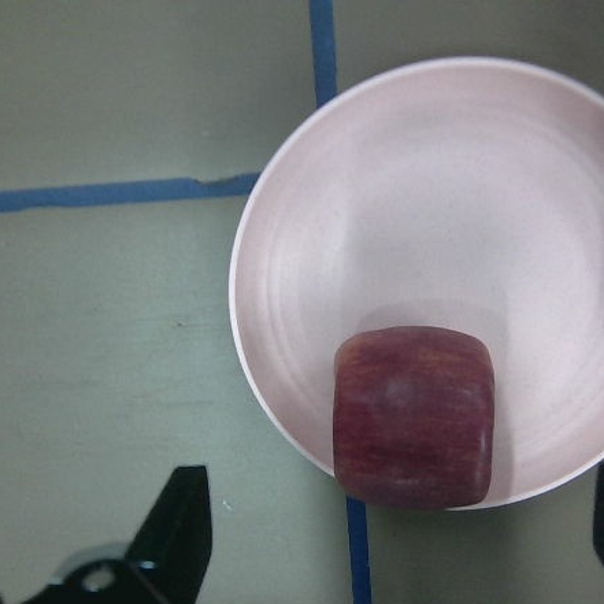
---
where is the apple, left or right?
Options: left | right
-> right
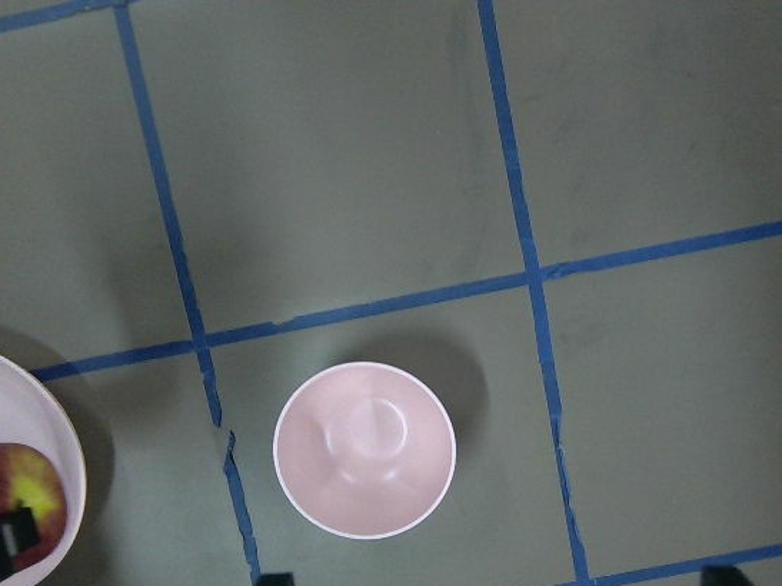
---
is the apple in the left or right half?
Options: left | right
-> left
